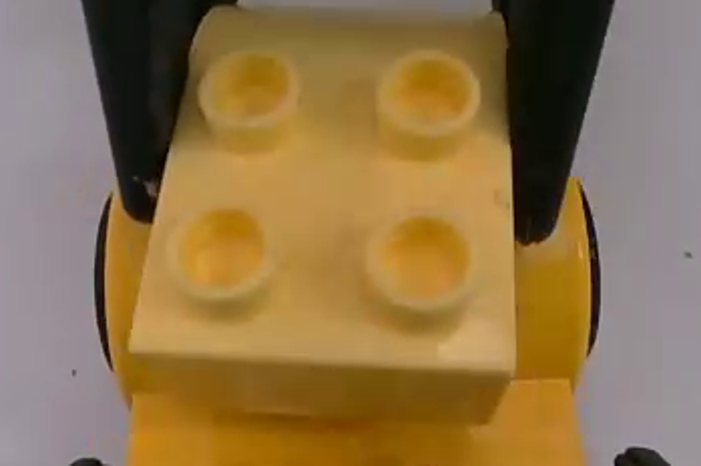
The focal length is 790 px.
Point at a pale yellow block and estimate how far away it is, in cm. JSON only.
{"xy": [308, 344], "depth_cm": 6.8}
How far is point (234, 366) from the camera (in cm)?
6.9
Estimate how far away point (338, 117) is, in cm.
7.6
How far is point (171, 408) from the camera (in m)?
0.090
